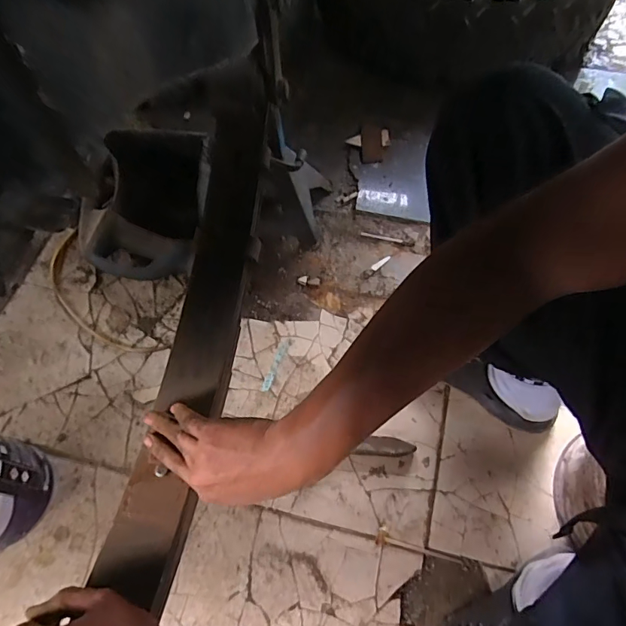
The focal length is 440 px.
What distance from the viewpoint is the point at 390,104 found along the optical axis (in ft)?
3.449

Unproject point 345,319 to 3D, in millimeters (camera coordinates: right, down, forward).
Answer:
(62, 14, 793)

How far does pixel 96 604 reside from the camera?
0.348 meters

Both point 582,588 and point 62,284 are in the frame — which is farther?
point 62,284

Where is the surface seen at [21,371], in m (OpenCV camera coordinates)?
(-0.473, 0.098, 0.755)

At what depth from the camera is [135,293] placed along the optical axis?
83.2 cm

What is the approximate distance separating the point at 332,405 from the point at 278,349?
1.404ft

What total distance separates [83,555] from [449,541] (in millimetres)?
505

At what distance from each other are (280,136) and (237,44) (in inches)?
13.60

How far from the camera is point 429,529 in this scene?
609mm

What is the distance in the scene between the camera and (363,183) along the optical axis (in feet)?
3.105

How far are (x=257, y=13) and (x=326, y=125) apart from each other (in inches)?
21.05

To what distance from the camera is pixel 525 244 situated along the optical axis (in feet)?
0.945

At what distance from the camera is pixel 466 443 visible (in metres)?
0.657

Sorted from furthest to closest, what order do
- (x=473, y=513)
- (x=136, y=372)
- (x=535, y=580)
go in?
(x=136, y=372) > (x=473, y=513) > (x=535, y=580)

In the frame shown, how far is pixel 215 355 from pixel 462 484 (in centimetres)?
40.4

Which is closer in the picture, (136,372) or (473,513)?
(473,513)

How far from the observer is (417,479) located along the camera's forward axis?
0.645 metres

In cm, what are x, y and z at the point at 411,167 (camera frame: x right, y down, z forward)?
(20.9, -30.2, 92.1)

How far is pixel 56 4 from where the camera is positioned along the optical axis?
0.219 metres

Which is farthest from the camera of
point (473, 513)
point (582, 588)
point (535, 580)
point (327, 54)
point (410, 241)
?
point (327, 54)

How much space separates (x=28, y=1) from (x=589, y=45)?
1.152m

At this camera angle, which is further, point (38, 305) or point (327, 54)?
point (327, 54)
